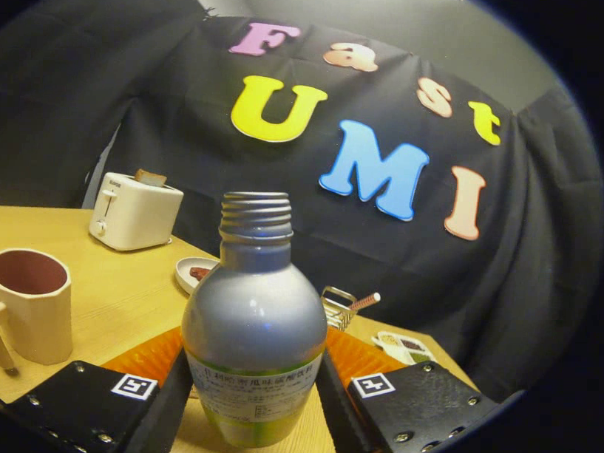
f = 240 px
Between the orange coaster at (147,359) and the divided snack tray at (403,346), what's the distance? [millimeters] It's about 531 millimeters.
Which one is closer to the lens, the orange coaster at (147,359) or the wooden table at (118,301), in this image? The orange coaster sits closer.
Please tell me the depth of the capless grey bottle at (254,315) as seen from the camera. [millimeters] That's 79 millimeters.
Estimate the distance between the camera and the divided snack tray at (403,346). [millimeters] Maybe 445 millimeters.
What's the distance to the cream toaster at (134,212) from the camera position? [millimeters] The cream toaster at (134,212) sits about 387 millimeters away.
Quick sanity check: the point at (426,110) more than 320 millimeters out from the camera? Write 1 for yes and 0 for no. 1
